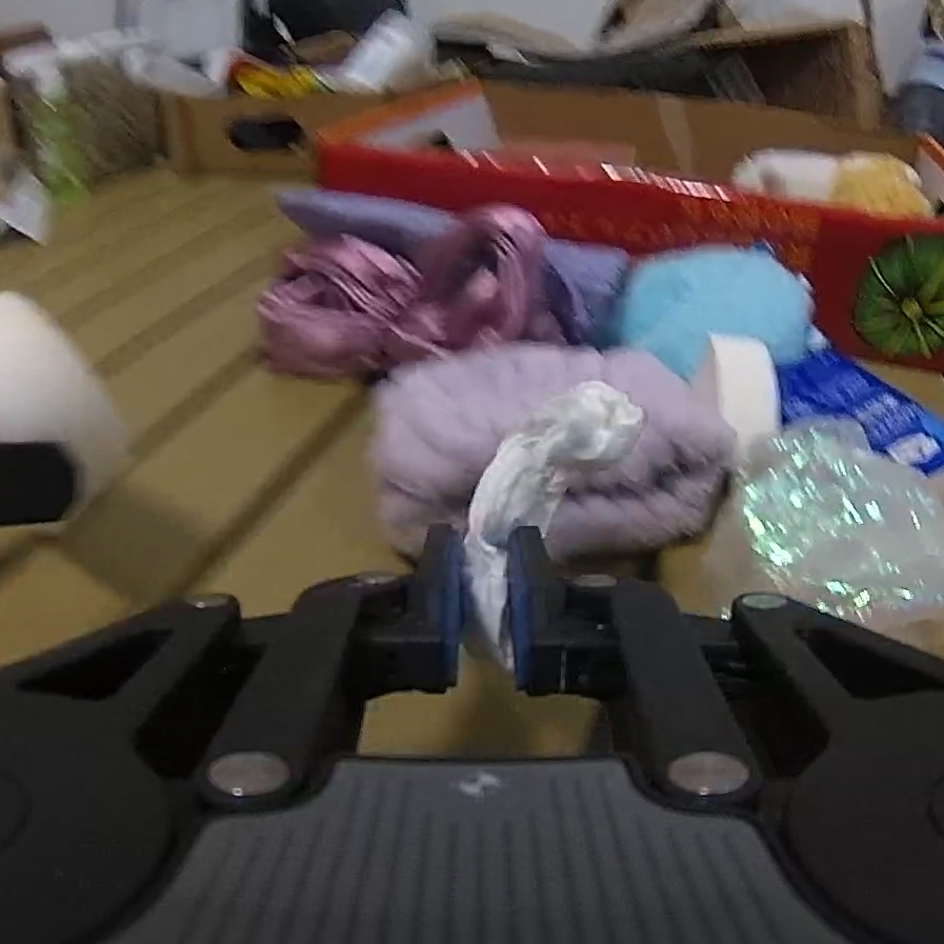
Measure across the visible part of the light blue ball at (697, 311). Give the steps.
True size ≈ 7.8 cm
Edges: (612, 324), (810, 296)
Size in the image = sqrt((810 - 612)^2 + (324 - 296)^2) = 200 px
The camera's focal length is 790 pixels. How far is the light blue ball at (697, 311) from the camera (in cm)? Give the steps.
Depth = focal length * true size / size in the image = 790 * 7.8 / 200 = 30.8 cm
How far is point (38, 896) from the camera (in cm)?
3.7
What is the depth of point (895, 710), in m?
0.06
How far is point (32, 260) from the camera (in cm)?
45.0
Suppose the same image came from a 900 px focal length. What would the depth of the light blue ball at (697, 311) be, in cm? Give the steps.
Depth = focal length * true size / size in the image = 900 * 7.8 / 200 = 35.1 cm
